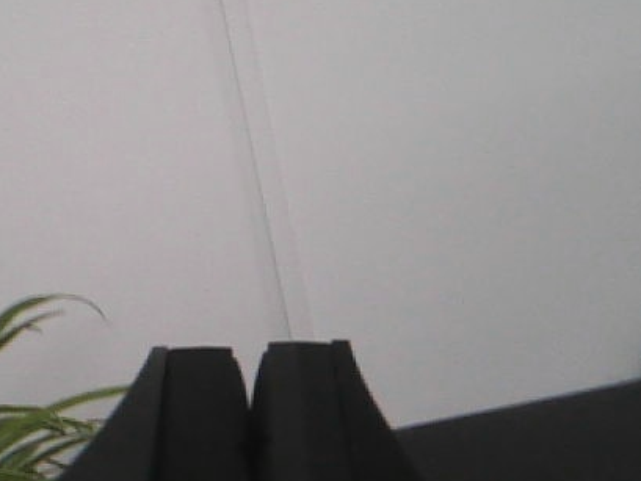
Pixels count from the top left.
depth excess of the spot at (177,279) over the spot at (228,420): 0.80 m
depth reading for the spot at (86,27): 0.84 m
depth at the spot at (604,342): 0.99 m
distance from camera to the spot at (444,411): 0.98 m
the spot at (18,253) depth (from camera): 0.87 m
